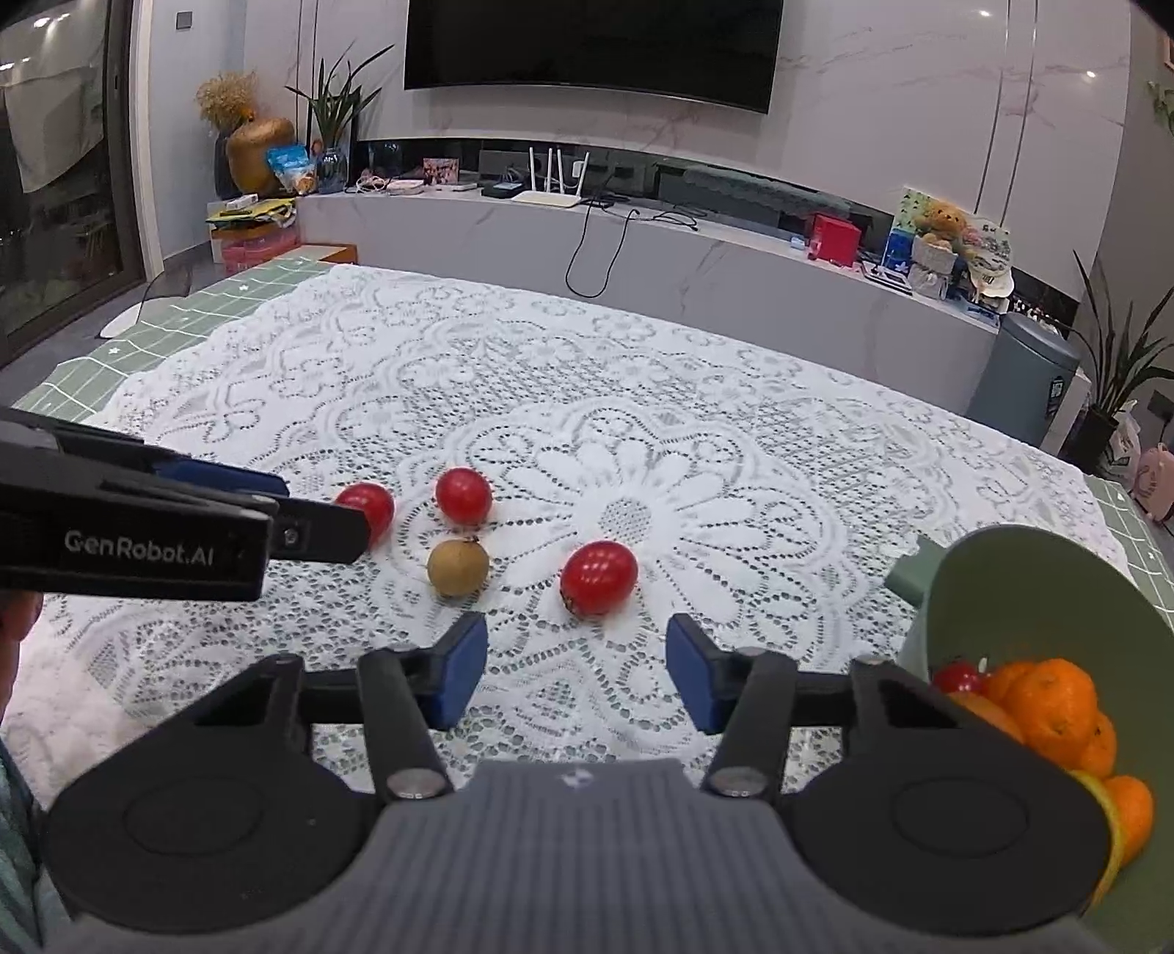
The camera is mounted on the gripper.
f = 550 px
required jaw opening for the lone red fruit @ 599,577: 3.6 centimetres
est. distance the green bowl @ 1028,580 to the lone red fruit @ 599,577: 20.5 centimetres
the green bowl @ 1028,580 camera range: 19.0 centimetres
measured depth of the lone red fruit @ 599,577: 23.2 centimetres
